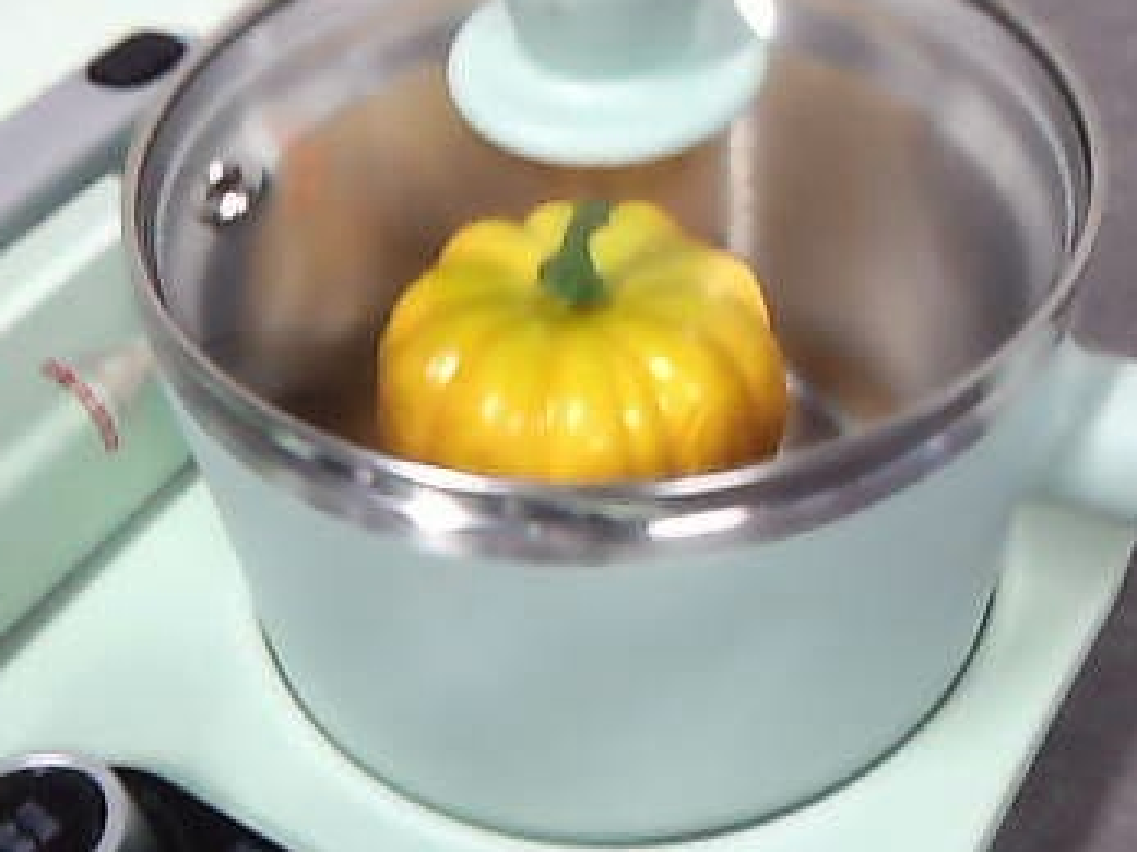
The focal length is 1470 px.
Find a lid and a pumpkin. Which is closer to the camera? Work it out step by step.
Lid: pixel (611, 40), depth ≈ 21.4 cm
Pumpkin: pixel (578, 352), depth ≈ 27.4 cm
Compare the depths: 21.4 < 27.4
Closer to the camera: lid
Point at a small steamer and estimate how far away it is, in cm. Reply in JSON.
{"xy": [630, 607], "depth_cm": 21.1}
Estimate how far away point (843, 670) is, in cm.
24.0
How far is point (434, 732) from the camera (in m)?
0.249
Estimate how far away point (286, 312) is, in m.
0.278
